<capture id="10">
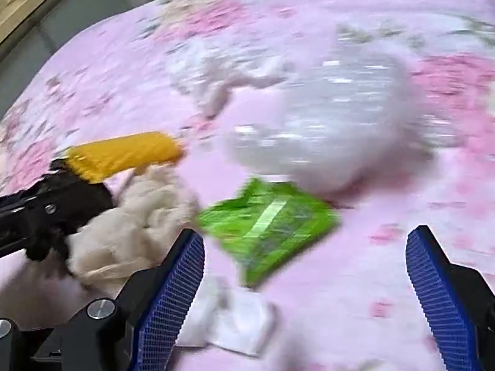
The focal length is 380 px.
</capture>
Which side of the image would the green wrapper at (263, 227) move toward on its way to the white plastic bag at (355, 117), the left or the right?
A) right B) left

A

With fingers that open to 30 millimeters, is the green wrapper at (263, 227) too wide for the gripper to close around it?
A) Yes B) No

A

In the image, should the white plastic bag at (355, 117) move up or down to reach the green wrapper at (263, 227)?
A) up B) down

B

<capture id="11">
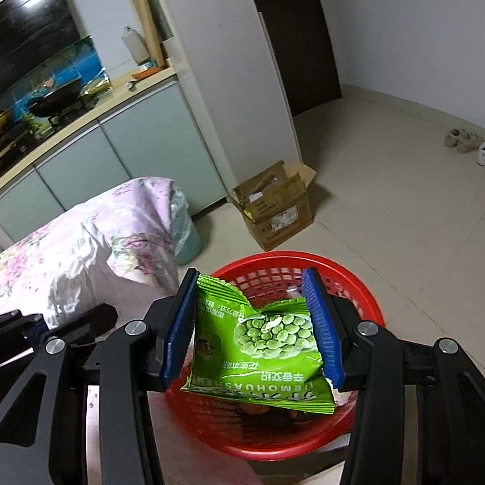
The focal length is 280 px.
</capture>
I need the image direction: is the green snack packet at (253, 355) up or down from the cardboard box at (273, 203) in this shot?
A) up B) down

B

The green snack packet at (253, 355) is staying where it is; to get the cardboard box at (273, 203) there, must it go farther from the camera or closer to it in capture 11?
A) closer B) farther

A

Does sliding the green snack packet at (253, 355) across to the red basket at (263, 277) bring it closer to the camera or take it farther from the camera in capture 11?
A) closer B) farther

B

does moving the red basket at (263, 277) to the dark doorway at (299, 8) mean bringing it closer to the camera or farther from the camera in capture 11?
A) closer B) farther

B

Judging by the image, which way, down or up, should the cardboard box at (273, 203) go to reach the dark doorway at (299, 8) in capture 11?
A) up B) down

A

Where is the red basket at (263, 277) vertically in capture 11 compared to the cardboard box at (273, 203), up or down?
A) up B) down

B

